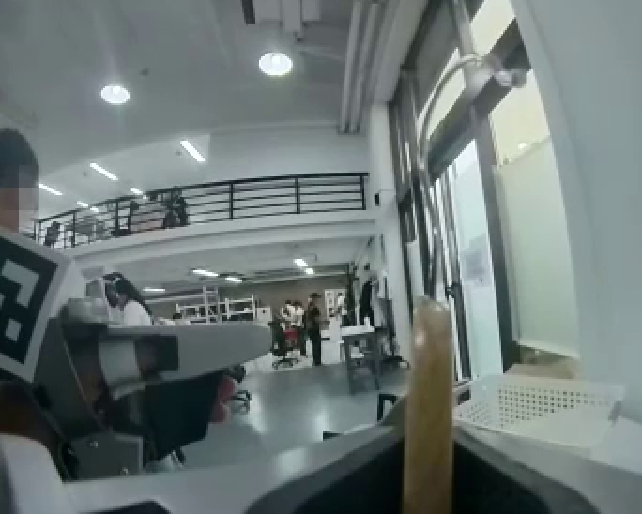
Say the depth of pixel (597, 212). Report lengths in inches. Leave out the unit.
23.8
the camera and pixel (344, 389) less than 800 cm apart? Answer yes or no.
yes
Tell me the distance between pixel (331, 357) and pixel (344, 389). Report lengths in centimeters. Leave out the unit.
179.4
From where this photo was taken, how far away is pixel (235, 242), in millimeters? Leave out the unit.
5738
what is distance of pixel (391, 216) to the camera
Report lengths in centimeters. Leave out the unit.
448.5
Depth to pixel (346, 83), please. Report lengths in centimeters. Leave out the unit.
458.0
